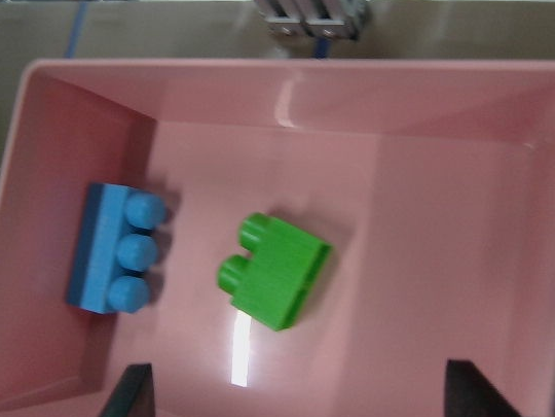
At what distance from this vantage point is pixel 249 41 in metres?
0.371

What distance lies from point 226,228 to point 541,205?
203 millimetres

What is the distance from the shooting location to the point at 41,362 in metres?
0.348

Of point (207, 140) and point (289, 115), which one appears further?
point (207, 140)

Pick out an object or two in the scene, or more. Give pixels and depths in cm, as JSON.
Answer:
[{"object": "blue block", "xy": [116, 251], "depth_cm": 35.1}, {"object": "green block", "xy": [273, 269], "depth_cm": 30.3}]

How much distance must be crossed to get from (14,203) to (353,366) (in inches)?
9.76

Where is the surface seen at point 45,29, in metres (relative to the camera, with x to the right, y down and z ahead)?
(-0.225, -0.174, 0.453)

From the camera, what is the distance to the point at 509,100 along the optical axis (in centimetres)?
23.7

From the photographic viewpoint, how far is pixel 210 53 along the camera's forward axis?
382 mm

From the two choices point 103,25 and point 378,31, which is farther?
point 103,25

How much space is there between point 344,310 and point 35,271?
0.218 metres

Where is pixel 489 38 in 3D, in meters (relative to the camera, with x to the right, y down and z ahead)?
(0.136, -0.109, 0.309)

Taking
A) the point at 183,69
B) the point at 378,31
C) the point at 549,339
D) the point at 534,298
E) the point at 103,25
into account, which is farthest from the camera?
the point at 103,25

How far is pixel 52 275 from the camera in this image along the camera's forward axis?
34.9 centimetres

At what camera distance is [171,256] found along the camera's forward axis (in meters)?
0.368

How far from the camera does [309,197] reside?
0.336m

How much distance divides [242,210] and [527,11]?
8.97 inches

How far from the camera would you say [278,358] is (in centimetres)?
33.0
